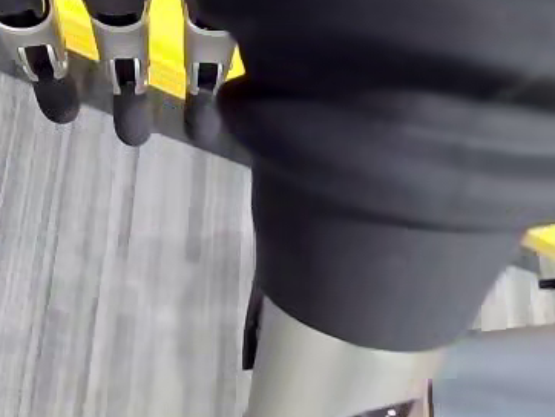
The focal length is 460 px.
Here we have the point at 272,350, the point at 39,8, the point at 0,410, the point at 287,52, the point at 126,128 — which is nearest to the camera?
the point at 287,52

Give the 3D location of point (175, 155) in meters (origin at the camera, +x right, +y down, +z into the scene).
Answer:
(-0.194, -0.100, 0.854)

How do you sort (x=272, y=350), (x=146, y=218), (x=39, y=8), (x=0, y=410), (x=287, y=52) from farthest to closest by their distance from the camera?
(x=146, y=218) > (x=0, y=410) > (x=39, y=8) > (x=272, y=350) > (x=287, y=52)

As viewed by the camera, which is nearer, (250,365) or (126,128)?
(250,365)

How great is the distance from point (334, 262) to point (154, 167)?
0.789m

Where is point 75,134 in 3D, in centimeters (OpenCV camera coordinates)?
(-33.6, -12.4, 73.3)

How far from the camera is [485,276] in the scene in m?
0.076

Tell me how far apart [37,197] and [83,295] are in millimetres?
168

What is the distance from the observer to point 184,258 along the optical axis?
0.825 metres

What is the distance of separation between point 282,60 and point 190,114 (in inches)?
4.81

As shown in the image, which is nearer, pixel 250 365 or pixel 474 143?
pixel 474 143

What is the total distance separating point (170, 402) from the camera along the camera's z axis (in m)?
0.761

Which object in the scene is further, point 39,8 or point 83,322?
point 83,322

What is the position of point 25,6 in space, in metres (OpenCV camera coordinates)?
(-0.067, -0.053, 0.115)

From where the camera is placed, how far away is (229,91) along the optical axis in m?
0.071

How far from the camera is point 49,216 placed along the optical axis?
0.682 meters

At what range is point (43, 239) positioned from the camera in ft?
2.195

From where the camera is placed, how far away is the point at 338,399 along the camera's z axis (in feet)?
0.262

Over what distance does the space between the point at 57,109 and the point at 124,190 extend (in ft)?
2.064

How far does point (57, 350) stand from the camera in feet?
2.151

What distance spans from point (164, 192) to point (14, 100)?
28.7 centimetres

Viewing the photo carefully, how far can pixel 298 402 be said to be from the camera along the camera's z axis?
8.3 centimetres

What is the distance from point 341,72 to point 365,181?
1.4 cm
